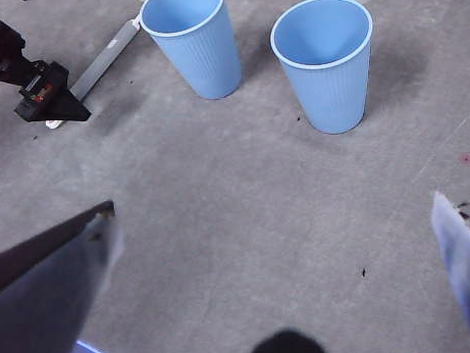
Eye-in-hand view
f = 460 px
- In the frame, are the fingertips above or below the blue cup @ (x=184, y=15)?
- Below.
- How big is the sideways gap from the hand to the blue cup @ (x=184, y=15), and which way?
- Left: 9.7 centimetres.
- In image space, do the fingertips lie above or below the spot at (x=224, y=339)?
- Above.
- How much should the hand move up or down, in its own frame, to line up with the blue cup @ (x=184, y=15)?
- Up: 0.9 centimetres.
